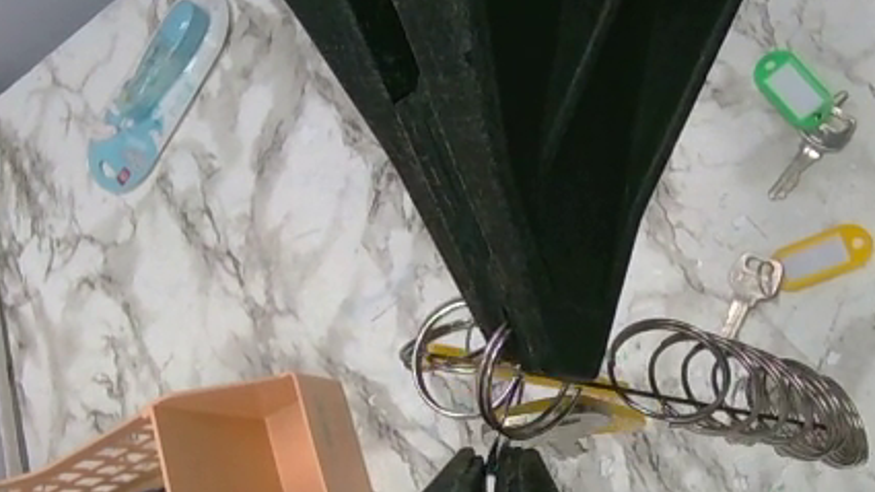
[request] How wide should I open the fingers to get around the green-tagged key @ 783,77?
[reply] about 0.024m
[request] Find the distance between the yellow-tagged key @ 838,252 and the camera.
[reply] about 0.383m
